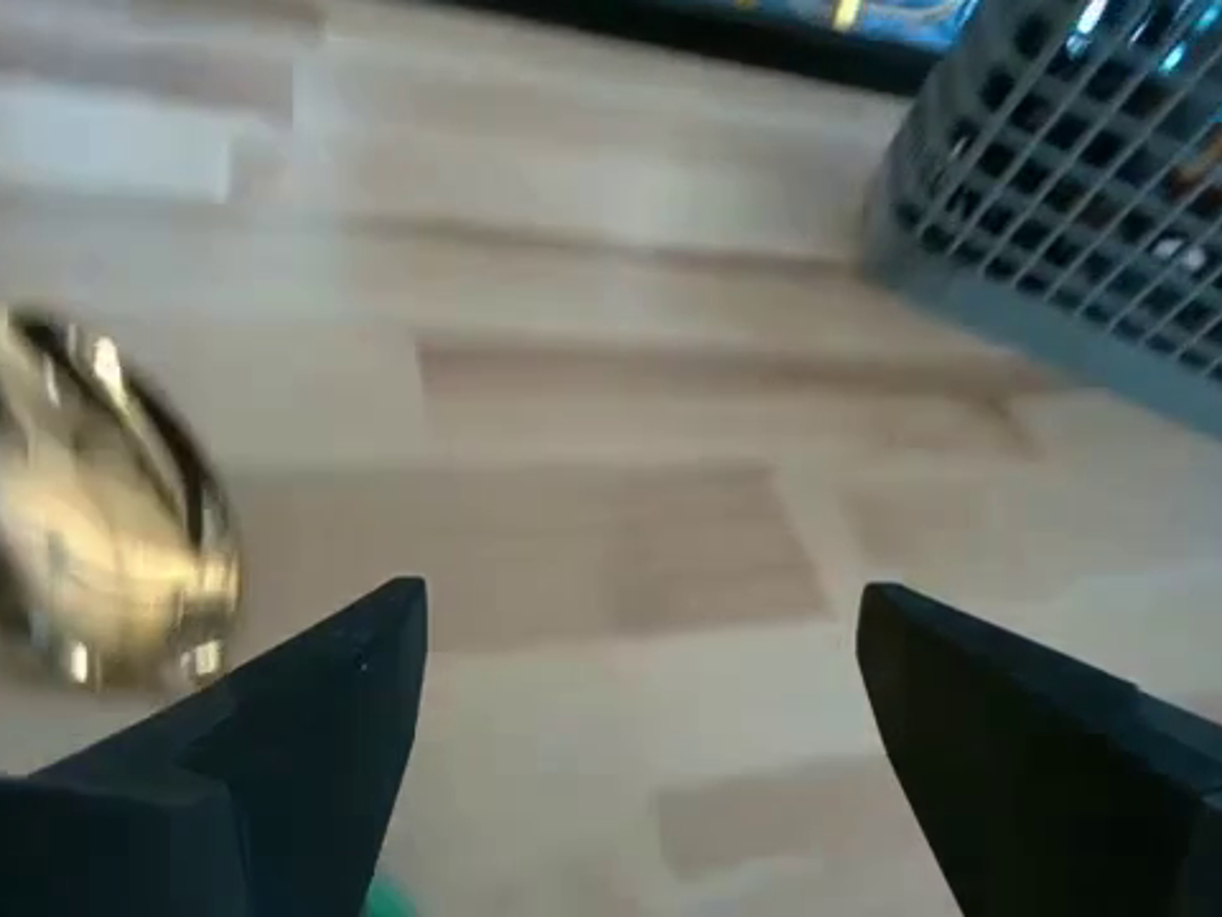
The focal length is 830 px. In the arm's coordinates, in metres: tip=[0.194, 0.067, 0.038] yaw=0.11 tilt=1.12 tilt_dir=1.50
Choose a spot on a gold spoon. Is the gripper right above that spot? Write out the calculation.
Gold spoon: pixel (77, 500)
Spot straight below the gripper: (509, 750)
Gap right in the picture ≈ -0.075 m
Gap up in the picture ≈ 0.019 m
Picture right, in the arm's axes = (cos(yaw), sin(yaw)) = (cos(0.11), sin(0.11)) = (0.994, 0.110)
Picture up, in the arm's axes = (-sin(yaw), cos(yaw)) = (-0.110, 0.994)
Move = gap right × picture right + gap up × picture up = -0.075 × (0.994, 0.110) + 0.019 × (-0.110, 0.994) = (-0.077, 0.011) m
Target = tip + move = (0.194, 0.067) + (-0.077, 0.011) = (0.117, 0.078) m
Distance to move = √((-0.077)² + 0.011²) = 0.078 m
Lined up (within 0.02 m)? 0.078 ≥ 0.02, so no
